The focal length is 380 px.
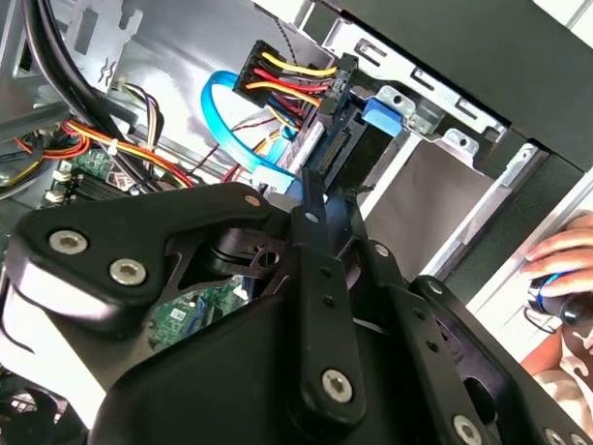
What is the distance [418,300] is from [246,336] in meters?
0.049

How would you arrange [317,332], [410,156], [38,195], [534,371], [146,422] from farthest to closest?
[534,371]
[38,195]
[410,156]
[317,332]
[146,422]

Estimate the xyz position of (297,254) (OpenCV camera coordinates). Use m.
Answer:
(0.000, 0.008, 0.095)

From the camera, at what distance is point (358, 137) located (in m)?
0.172

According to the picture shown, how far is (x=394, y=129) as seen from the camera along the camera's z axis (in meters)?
0.160

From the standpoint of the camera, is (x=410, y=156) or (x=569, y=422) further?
(x=410, y=156)

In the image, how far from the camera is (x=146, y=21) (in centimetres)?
28.2

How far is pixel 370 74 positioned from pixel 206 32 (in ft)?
0.629

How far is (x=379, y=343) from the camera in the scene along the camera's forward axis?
88 millimetres

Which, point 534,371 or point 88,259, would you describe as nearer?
point 88,259

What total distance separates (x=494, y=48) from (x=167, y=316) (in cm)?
35.0

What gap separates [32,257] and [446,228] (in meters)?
0.176

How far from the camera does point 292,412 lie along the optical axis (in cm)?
6.2

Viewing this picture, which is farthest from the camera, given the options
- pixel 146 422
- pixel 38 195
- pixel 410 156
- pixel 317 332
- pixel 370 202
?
pixel 38 195

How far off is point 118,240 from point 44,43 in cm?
15.4

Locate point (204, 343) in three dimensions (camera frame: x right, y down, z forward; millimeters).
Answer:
(-16, 22, 68)

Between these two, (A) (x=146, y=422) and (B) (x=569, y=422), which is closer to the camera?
(A) (x=146, y=422)

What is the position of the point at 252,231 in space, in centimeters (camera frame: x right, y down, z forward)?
(-1.3, 0.3, 10.9)

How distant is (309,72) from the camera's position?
143 mm

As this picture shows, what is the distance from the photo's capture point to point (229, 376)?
0.209ft

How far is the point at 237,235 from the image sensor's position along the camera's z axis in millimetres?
106

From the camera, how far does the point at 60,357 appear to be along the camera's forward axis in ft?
0.218

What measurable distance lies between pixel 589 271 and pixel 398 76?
310 millimetres
